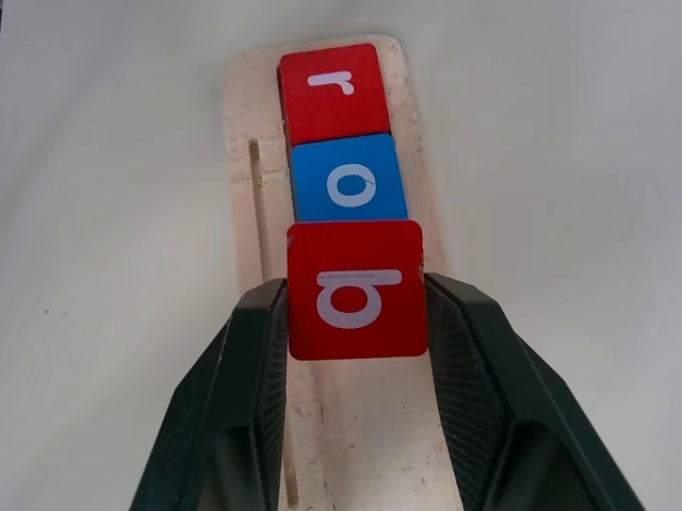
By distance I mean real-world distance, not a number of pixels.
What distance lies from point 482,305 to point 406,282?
0.97 inches

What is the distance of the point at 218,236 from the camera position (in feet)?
0.44

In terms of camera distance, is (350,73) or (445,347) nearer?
(445,347)

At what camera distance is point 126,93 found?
0.489 feet

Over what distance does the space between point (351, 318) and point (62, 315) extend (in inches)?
3.98

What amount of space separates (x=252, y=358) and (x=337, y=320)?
0.106ft

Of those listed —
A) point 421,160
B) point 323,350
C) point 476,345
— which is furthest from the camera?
point 421,160

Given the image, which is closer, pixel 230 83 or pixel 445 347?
pixel 445 347

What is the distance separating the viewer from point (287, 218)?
0.427 ft

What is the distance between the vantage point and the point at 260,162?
0.14 metres

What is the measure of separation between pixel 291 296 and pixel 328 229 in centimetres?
1.8

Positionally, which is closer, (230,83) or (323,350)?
(323,350)

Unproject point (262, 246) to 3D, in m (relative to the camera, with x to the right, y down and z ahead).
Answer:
(-0.022, -0.003, 0.129)

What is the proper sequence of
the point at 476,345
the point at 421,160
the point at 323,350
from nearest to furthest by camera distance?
the point at 476,345 < the point at 323,350 < the point at 421,160

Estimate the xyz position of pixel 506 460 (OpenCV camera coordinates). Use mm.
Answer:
(25, 30, 61)

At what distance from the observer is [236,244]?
0.13 meters

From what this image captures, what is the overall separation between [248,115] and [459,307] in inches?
3.86

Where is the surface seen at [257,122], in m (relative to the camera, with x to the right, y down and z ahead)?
(-0.026, -0.043, 0.138)

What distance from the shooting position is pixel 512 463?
61 mm

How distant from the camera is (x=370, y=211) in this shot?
11.9cm

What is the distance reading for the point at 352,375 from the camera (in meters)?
0.12

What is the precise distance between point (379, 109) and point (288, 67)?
0.03 metres

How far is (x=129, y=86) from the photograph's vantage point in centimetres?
14.9
